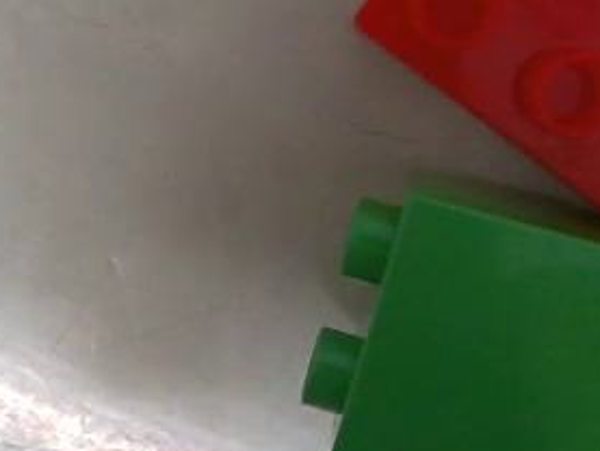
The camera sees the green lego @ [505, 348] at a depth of 97 mm.
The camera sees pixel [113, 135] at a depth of 116 mm.
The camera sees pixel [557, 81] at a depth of 94 mm.
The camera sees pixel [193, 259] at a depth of 119 mm.
